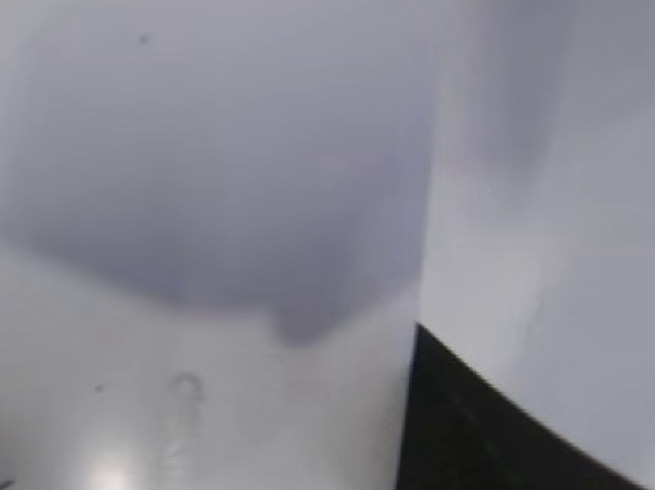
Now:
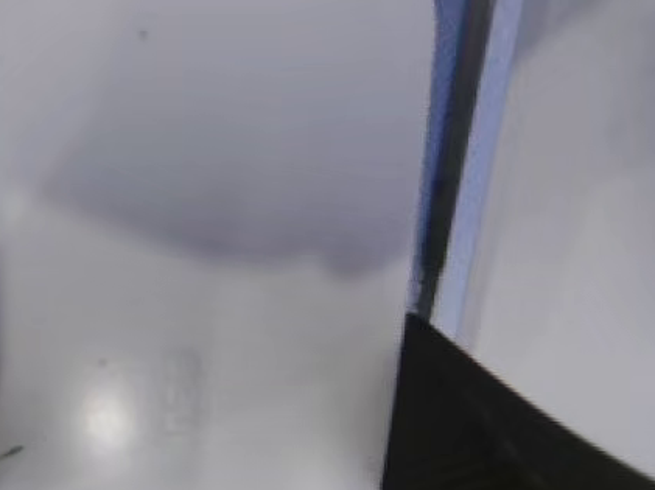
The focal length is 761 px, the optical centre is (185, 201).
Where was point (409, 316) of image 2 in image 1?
on the gripper
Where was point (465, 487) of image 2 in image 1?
on the gripper
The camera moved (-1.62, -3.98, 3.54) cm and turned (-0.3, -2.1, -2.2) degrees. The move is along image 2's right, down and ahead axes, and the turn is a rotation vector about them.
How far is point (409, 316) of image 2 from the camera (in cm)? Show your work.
Same point in image 1: it moves with the camera, so can't triangulate
Estimated depth: about 11.6 cm
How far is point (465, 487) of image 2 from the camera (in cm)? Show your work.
Same point in image 1: it moves with the camera, so can't triangulate
Estimated depth: about 8.7 cm
